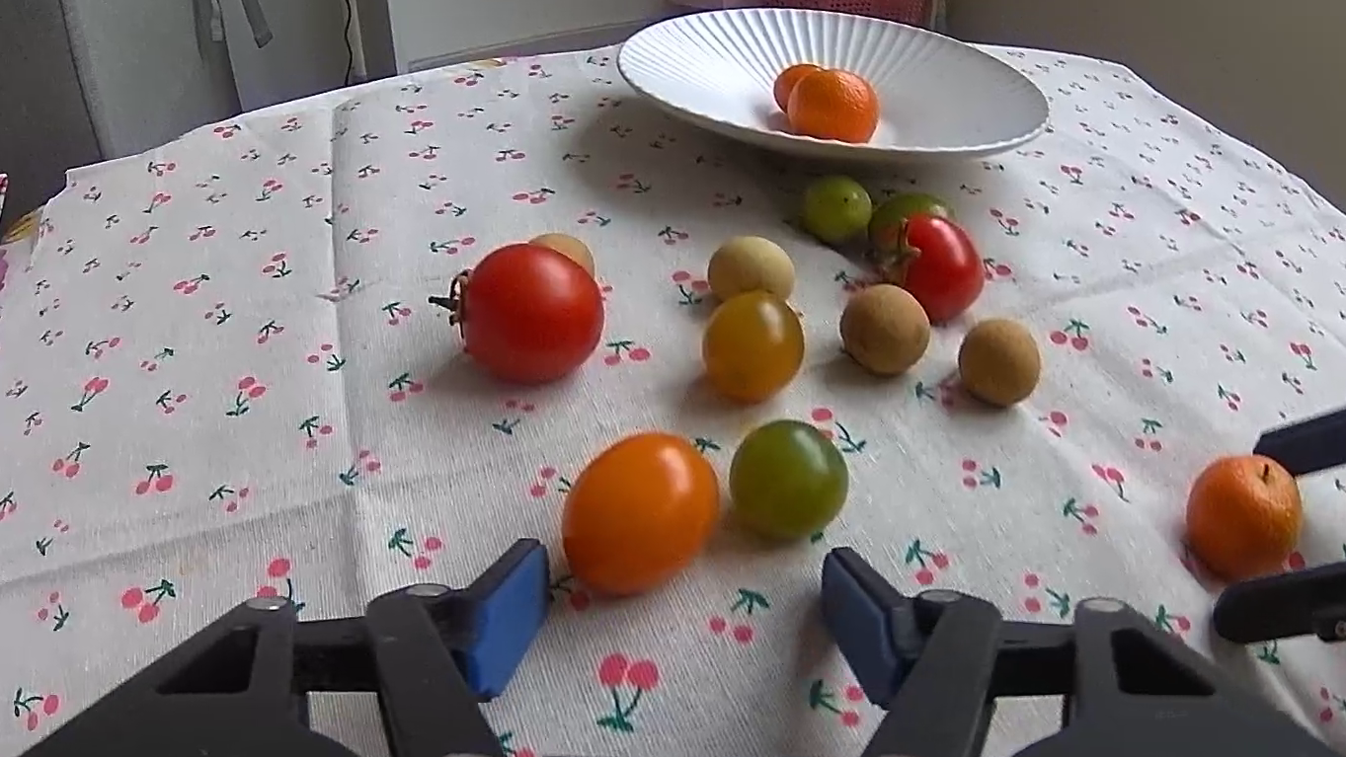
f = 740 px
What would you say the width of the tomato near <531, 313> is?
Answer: Maybe 4.1 centimeters.
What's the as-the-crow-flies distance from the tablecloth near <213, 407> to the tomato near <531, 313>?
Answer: Just about 11.1 centimeters.
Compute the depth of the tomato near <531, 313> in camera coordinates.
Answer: Depth: 19.2 centimeters.
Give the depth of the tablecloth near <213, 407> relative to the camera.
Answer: 19.8 centimeters.
